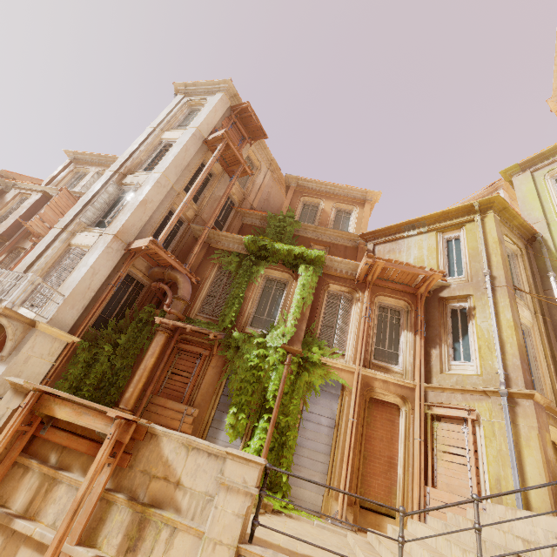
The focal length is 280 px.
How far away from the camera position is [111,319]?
11000 millimetres

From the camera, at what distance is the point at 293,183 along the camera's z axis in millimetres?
19047

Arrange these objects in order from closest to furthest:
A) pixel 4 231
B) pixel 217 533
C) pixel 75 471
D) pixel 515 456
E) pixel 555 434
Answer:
pixel 217 533 → pixel 75 471 → pixel 515 456 → pixel 555 434 → pixel 4 231

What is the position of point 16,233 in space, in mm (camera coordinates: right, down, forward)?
(-16067, -2754, 17109)

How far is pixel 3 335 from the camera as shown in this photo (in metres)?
8.45

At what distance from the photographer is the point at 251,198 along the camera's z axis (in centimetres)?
1847

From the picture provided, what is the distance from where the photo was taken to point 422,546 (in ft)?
17.5

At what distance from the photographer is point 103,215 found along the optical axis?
12.5 meters

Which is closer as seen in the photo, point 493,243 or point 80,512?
point 80,512

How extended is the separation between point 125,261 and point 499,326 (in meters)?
14.0

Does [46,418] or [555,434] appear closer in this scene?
[46,418]

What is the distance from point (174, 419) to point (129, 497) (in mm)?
5647

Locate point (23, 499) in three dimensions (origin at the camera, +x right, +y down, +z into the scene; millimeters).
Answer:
(-4088, 3531, 4457)

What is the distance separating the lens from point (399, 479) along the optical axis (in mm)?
8938

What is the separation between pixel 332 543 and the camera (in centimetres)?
612

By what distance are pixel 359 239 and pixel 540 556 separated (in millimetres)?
13878

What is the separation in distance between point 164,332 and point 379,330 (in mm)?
8631

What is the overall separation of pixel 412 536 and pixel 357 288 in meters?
8.16

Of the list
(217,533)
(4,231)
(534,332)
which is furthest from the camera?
(4,231)

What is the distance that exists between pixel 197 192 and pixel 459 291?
1347 centimetres

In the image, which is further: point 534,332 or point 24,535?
point 534,332

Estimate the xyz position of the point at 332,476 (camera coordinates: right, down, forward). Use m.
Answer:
(1.72, 6.27, 8.82)

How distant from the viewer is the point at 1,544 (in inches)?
164
